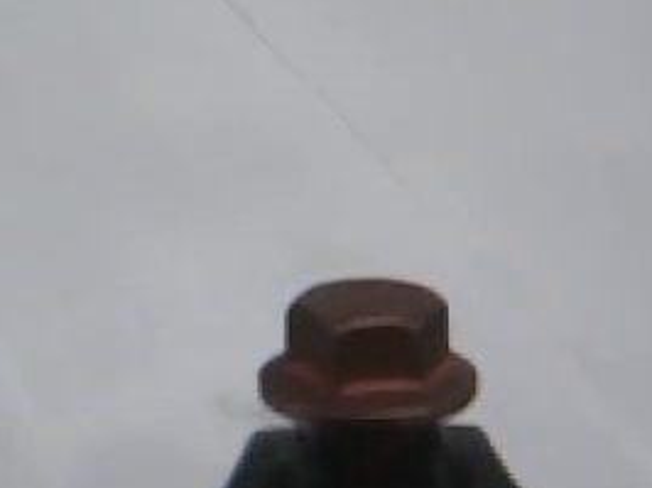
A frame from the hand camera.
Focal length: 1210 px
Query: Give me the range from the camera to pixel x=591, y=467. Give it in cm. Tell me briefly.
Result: The distance between the lens and pixel x=591, y=467 is 62.9 cm.
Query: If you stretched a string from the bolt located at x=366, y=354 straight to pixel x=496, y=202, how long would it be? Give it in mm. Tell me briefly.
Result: Measured point to point, the bolt located at x=366, y=354 and pixel x=496, y=202 are 573 mm apart.
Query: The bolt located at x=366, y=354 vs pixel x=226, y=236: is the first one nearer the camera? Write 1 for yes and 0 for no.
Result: 1
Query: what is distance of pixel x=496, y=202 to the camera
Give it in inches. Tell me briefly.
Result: Looking through the camera, pixel x=496, y=202 is about 26.3 in away.
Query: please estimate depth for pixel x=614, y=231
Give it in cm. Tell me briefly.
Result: Pixel x=614, y=231 lies at roughly 63.1 cm from the camera.
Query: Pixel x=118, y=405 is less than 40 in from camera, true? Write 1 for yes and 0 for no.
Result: 1
